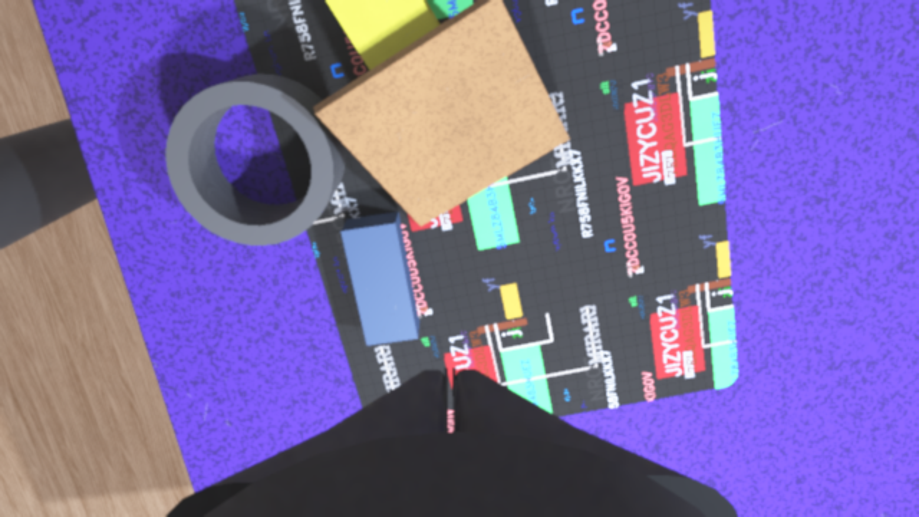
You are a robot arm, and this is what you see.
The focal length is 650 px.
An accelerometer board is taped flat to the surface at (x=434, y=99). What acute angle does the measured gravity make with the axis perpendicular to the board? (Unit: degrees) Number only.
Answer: 33
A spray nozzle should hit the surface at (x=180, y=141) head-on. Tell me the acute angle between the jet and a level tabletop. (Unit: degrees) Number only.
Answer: 90
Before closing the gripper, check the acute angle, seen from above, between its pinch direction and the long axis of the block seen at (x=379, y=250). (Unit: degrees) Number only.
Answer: 82
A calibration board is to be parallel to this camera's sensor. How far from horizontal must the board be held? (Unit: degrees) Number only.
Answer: 21
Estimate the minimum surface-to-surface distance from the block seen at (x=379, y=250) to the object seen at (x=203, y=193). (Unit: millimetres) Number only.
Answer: 18
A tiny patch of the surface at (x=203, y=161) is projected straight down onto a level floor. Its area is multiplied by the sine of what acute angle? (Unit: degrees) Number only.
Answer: 0
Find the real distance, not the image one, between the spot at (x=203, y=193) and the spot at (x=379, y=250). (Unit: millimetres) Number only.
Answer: 118
